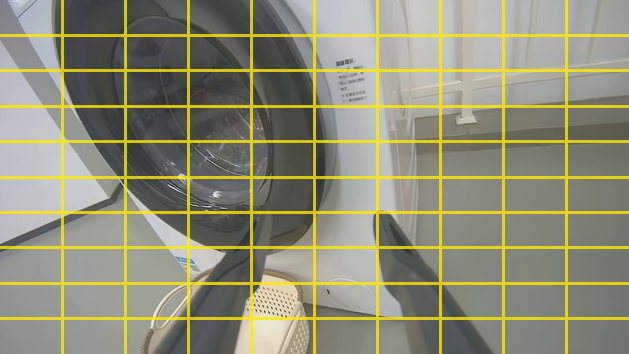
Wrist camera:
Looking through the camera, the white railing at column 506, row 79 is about 91 centimeters away.
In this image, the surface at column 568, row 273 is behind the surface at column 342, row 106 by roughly 20 centimeters.
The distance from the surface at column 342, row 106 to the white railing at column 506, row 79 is 94 centimeters.
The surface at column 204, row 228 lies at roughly 48 centimeters from the camera.
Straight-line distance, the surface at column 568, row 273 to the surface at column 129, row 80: 89 centimeters.
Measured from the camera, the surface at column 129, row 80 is 41 centimeters away.
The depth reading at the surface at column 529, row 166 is 84 centimeters.
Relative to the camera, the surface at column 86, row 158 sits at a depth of 130 centimeters.
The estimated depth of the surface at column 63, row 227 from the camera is 129 centimeters.
